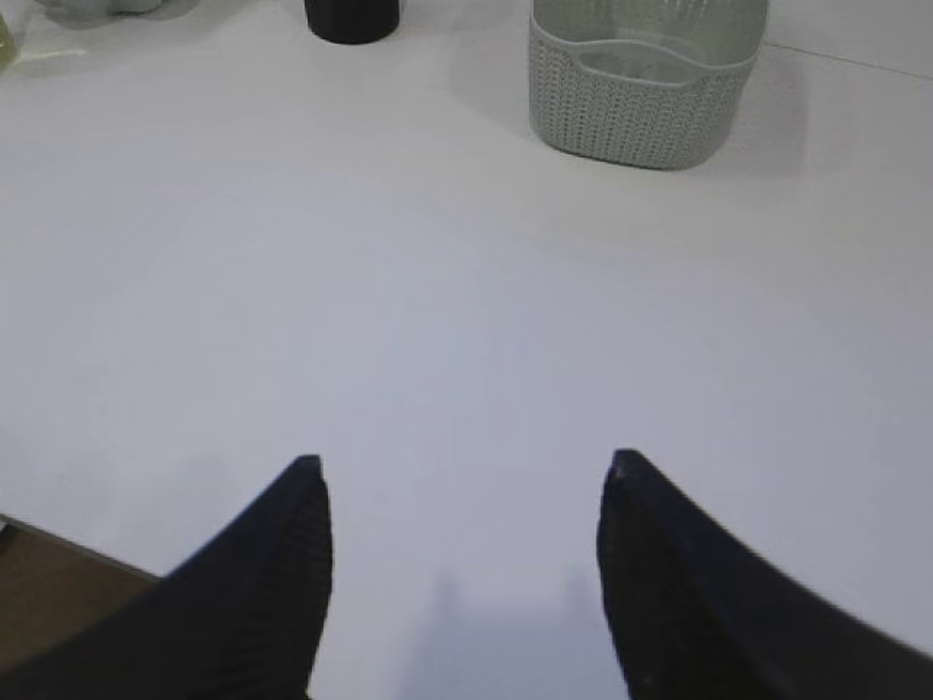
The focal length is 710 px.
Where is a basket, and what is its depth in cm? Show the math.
Pixel: (645, 78)
Edges: (529, 85), (745, 85)
Span in pixels = 745 - 529 = 216 px
Physical span ≈ 13.8 cm
Depth = focal length * physical span / span in pixels = 710 * 13.8 / 216 = 45.4 cm
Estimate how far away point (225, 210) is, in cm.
47.4
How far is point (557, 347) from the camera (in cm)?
41.1
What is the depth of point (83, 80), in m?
0.560
